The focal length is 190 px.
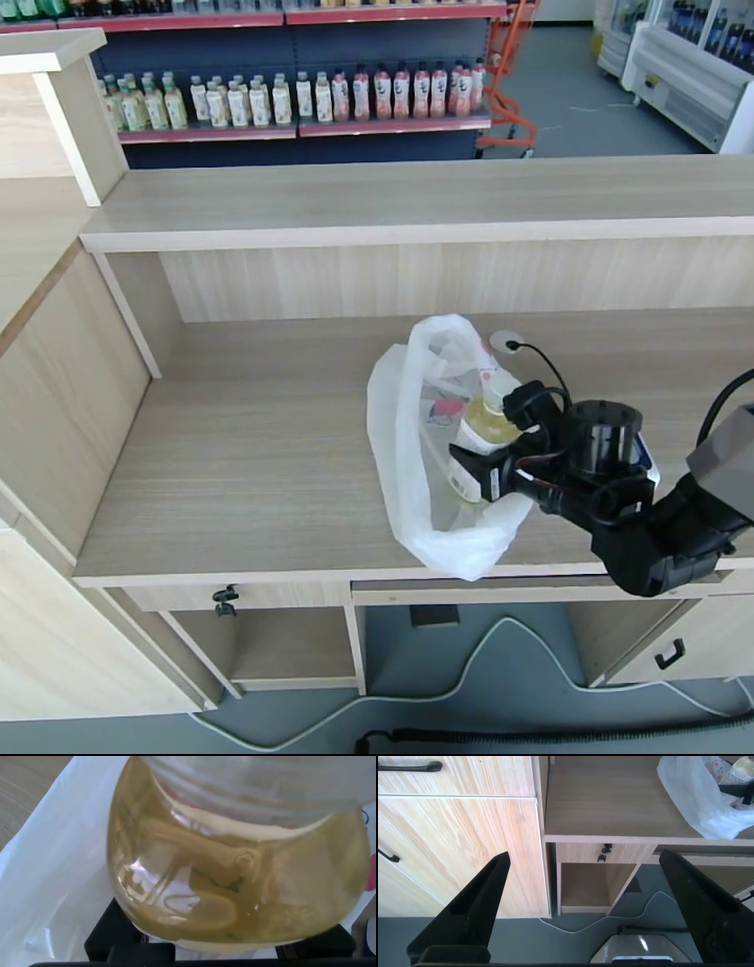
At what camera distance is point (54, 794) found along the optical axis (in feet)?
0.704

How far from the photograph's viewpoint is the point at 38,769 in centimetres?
24.1
